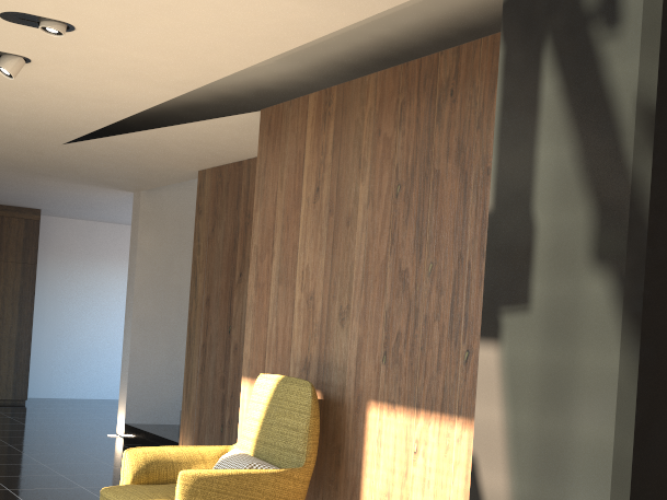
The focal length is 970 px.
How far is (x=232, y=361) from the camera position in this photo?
7.90m

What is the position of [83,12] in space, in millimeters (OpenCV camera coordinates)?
(-1110, -1052, 4361)

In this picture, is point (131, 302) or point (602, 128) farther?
point (131, 302)

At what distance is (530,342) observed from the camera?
822mm

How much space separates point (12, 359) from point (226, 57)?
931 cm

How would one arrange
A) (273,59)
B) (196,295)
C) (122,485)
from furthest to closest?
(196,295)
(273,59)
(122,485)

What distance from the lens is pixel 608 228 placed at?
0.76m

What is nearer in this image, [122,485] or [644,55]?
[644,55]

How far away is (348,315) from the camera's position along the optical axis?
5.03 metres

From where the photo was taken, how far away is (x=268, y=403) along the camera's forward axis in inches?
200

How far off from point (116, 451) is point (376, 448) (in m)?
5.28

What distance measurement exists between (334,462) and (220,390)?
3171 millimetres

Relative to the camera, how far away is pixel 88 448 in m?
9.42

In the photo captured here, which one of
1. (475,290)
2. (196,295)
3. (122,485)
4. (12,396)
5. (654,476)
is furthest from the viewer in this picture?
(12,396)

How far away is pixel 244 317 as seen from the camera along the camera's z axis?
7788mm

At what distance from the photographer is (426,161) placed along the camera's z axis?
461 cm

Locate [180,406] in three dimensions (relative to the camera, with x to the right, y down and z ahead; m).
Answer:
(-1.70, 1.74, 10.66)

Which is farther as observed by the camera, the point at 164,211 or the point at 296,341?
the point at 164,211

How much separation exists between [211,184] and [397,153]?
3.99 meters

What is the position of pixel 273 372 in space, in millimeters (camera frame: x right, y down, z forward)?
(-353, 719, 5650)

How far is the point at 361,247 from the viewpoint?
4994 mm

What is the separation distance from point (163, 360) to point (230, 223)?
3007mm

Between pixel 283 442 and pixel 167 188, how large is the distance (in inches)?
247
